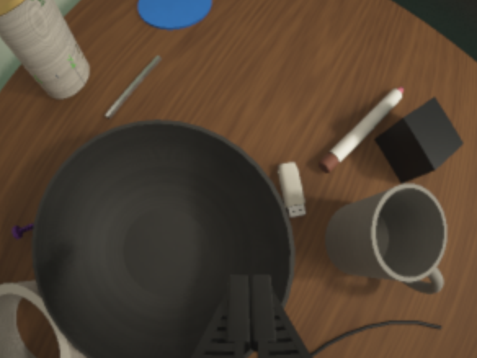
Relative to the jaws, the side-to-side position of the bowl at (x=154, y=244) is 3 in left.
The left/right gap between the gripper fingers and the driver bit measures 4 in left.
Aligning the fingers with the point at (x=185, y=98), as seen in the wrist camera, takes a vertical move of 1 in up.
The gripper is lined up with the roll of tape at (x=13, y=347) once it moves 8 in left and 5 in down.
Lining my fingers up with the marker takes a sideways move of 4 in right.
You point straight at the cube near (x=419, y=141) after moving 6 in right and 0 in up.
